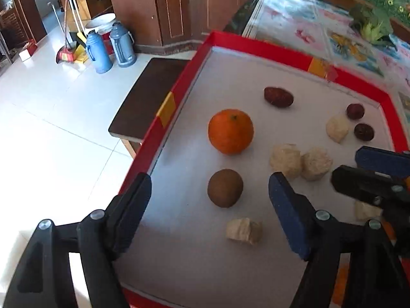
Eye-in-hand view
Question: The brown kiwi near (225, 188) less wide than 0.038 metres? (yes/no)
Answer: Yes

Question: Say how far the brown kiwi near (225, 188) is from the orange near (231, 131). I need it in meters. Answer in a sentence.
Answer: They're about 0.038 metres apart.

